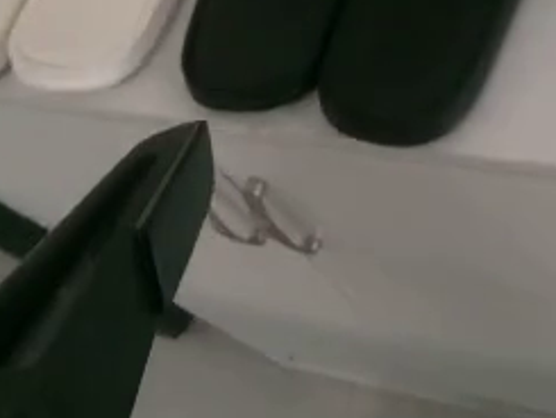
Verify: the spot at (148, 123) has smaller depth from the camera than the spot at (482, 60).
no
What depth does the camera see the spot at (180, 110) at (mm)?
456 mm
need distance the spot at (180, 110) to the spot at (148, 123)
[mm]
21 mm
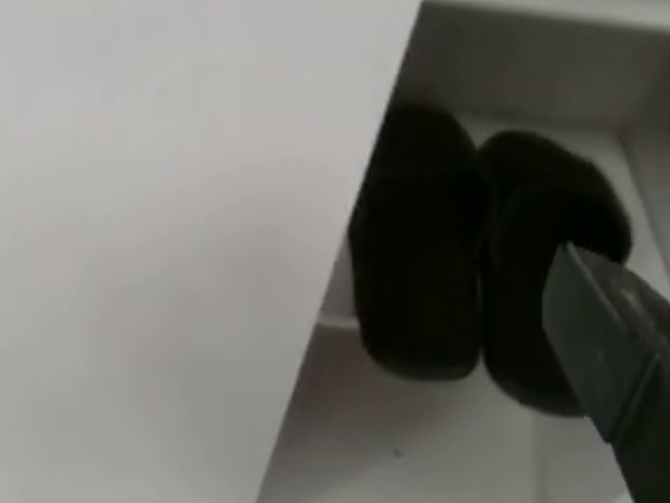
Verify: the spot at (627, 110) has smaller depth from the camera than the spot at (309, 397).
yes
What depth does the camera see the spot at (668, 223) at (mm)?
554 mm
need distance the spot at (381, 355) to the spot at (425, 54)
[mm]
233 mm
